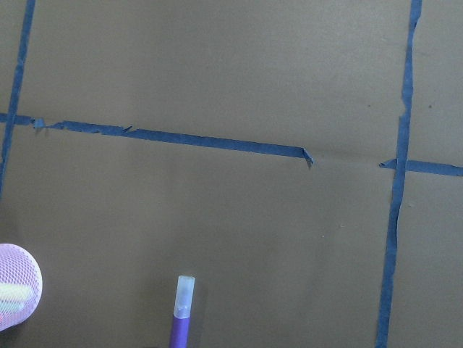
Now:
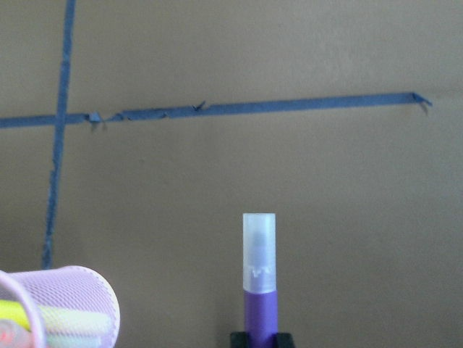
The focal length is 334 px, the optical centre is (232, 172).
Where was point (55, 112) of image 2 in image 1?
[7, 112]
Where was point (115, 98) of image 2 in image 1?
[58, 107]
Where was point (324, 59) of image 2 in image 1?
[238, 105]
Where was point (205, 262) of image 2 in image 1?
[112, 259]
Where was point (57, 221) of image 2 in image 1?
[1, 206]
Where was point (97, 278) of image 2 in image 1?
[27, 257]
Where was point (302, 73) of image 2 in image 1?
[217, 114]
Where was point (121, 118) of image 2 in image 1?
[61, 127]
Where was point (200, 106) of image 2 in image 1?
[128, 129]
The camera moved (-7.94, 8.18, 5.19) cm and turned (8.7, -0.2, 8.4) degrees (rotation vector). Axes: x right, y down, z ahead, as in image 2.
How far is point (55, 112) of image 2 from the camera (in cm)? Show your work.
Same point in image 1: (7, 112)
Lens distortion: small
Without the rotation = (7, 112) rotated by (-8.7, 0.2, -8.4) degrees = (8, 196)
Parallax in y = 196 - 112 = 84 px
Pixels from centre = 196 - 172 = 24 px
Depth = (focal length * move down - pixels from centre * move ahead) / parallax = (334 * 8.18 - 24 * 5.19) / 84 = (2732.12 - 124.56) / 84 = 2607.56 / 84 = 31.0 cm
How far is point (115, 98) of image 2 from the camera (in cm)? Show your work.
Same point in image 1: (58, 107)
Lens distortion: small
Without the rotation = (58, 107) rotated by (-8.7, 0.2, -8.4) degrees = (58, 184)
Parallax in y = 184 - 98 = 86 px
Pixels from centre = 184 - 172 = 12 px
Depth = (focal length * move down - pixels from centre * move ahead) / parallax = (334 * 8.18 - 12 * 5.19) / 86 = (2732.12 - 62.28) / 86 = 2669.84 / 86 = 31.0 cm
